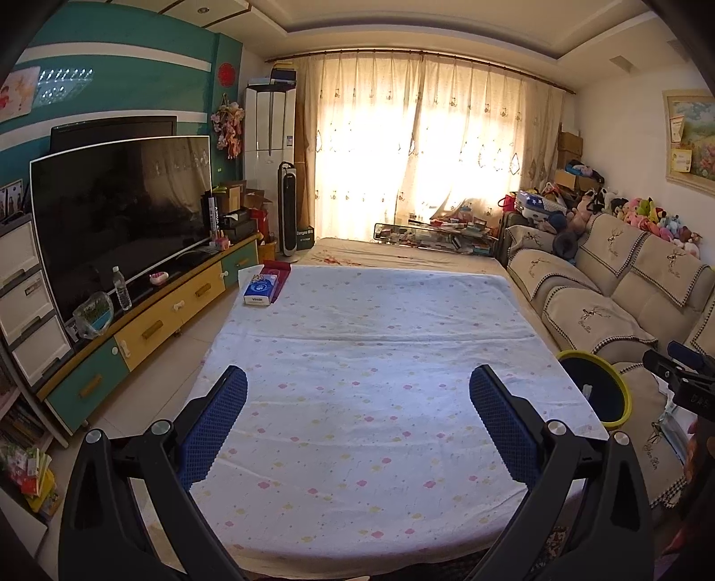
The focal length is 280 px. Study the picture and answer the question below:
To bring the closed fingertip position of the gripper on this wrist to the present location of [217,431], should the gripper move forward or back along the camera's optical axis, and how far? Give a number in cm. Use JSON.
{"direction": "back", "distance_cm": 5.2}

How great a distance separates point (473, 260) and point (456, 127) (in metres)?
1.434

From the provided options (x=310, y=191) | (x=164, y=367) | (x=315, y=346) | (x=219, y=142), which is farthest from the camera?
(x=310, y=191)

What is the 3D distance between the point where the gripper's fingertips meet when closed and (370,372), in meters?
0.260

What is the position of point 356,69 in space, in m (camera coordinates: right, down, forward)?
(0.015, -2.417, 2.218)

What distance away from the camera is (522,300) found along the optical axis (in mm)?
1729

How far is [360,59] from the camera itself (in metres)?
2.154

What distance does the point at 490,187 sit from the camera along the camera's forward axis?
2.591m

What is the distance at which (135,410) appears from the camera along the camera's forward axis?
3.155ft

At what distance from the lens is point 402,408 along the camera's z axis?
0.322m

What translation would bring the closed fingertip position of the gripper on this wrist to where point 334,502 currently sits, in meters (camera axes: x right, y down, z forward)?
(-0.020, 0.166, 0.081)

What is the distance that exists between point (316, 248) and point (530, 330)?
2.240 m

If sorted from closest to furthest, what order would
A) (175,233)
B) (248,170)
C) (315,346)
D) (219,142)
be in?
(315,346)
(175,233)
(219,142)
(248,170)

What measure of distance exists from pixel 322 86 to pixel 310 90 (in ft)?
0.436

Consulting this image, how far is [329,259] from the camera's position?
226.2cm

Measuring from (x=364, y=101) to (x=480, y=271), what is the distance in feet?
6.902

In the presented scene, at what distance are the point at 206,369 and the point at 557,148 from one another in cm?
351.9

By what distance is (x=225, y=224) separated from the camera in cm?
196.1

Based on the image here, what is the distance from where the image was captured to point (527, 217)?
2081 mm

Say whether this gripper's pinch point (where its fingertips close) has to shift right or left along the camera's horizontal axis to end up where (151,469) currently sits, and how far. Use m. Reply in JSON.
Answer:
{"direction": "left", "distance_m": 0.051}

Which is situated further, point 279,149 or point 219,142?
point 279,149

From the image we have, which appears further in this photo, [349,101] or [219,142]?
[349,101]

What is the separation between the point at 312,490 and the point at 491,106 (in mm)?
3275

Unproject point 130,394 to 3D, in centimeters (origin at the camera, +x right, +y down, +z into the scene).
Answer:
(-120.5, 53.1, 103.4)

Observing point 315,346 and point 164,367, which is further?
point 164,367

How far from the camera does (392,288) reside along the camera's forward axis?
1.958 ft

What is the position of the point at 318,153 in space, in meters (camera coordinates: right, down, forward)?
(-0.403, -1.564, 2.740)
